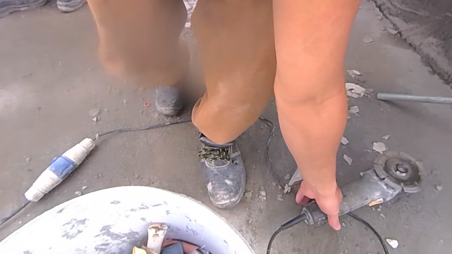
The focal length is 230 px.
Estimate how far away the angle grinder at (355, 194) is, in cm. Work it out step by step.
Edge pixels: (302, 209), (421, 169)
Actual size ≈ 29.4 cm
Size in pixels = √((421 − 302)² + (209 − 169)²) = 126 px
Depth = focal length × actual size ÷ size in pixels = 230 × 29.4 ÷ 126 = 53.7 cm
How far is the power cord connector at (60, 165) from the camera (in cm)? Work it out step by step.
Edge pixels: (27, 199), (91, 138)
Actual size ≈ 24.7 cm
Size in pixels = √((91 − 27)² + (199 − 138)²) = 88 px
Depth = focal length × actual size ÷ size in pixels = 230 × 24.7 ÷ 88 = 64.6 cm
